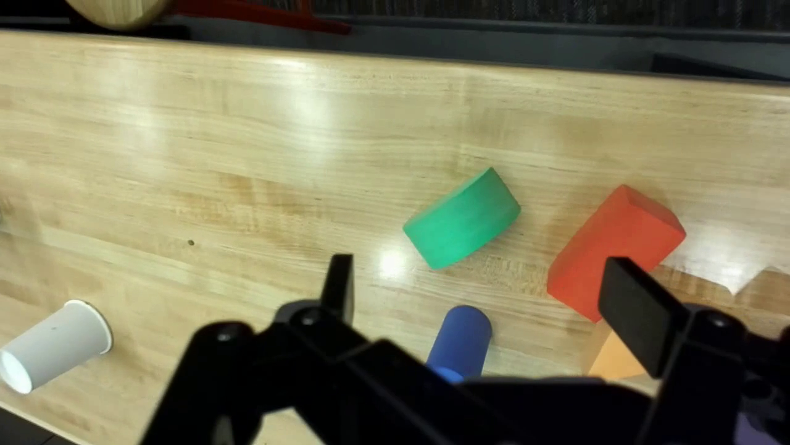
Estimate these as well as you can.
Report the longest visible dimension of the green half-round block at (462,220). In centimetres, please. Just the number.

7.5

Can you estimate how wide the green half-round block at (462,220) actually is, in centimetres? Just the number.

4.0

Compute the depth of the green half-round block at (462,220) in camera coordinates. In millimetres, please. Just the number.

290

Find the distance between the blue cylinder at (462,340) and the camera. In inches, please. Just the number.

12.5

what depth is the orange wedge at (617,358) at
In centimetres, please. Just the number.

28.5

